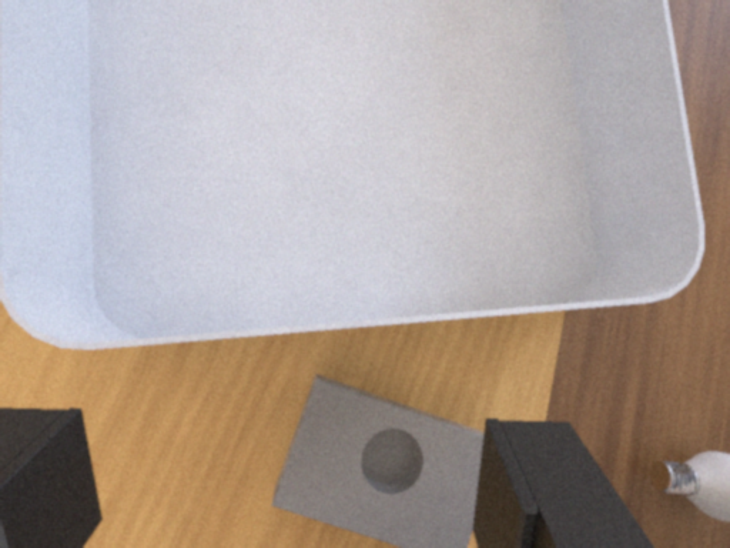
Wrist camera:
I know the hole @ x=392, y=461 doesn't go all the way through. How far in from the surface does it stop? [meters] 0.011
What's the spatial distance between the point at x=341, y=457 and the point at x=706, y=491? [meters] 0.140
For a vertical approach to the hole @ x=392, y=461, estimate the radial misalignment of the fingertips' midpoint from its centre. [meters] 0.041
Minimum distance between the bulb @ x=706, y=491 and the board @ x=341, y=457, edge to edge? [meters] 0.070
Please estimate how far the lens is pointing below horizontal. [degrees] 80
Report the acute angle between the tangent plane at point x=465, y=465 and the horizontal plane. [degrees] 0
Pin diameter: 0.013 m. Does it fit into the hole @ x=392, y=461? Yes.
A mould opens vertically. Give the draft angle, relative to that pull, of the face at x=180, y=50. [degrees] 90
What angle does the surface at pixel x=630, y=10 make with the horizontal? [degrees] 90
